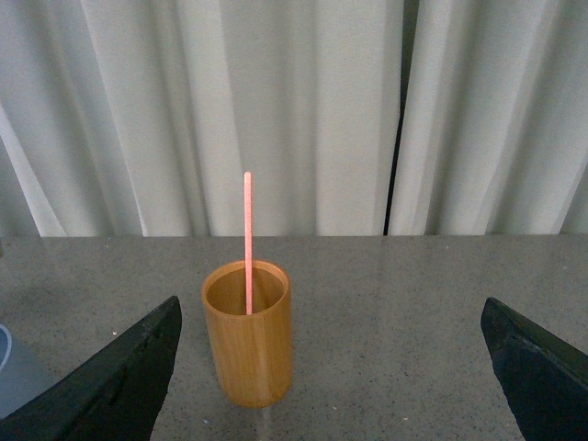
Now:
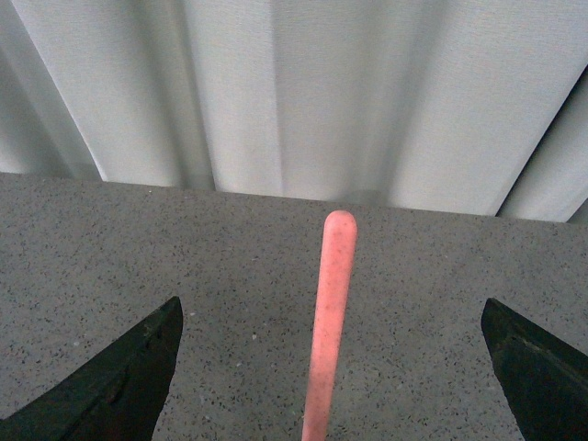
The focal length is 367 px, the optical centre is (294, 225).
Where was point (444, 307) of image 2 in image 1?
[341, 274]
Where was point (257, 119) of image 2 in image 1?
[234, 186]
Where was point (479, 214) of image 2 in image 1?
[368, 235]
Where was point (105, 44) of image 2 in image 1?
[158, 155]
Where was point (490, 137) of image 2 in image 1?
[355, 186]
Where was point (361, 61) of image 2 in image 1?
[284, 154]
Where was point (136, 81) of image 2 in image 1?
[170, 172]
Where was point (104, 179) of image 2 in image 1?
[144, 235]
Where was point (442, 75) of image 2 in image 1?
[321, 157]
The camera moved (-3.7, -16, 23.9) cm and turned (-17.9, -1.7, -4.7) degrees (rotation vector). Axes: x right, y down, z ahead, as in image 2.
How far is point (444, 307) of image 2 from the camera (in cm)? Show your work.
In image 1: (341, 274)
Lens distortion: small
With the camera's turn undone = (341, 274) rotated by (17.9, 1.7, 4.7) degrees = (353, 163)
Parallax in y = 163 - 307 = -144 px
Pixels from centre = 163 - 225 = -62 px
Depth = (focal length * move down - pixels from centre * move ahead) / parallax = (367 * (-16) - (-62) * 23.9) / (-144) = (-5872 - (-1481.8)) / (-144) = -4390.2 / (-144) = 30.5 cm
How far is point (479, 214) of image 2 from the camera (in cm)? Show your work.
In image 1: (368, 235)
Lens distortion: small
With the camera's turn undone = (368, 235) rotated by (17.9, 1.7, 4.7) degrees = (386, 124)
Parallax in x = 386 - 479 = -93 px
Pixels from centre = 386 - 294 = 92 px
Depth = (focal length * move right - pixels from centre * move ahead) / parallax = (367 * (-3.7) - 92 * 23.9) / (-93) = (-1357.9 - 2198.8) / (-93) = -3556.7 / (-93) = 38.2 cm
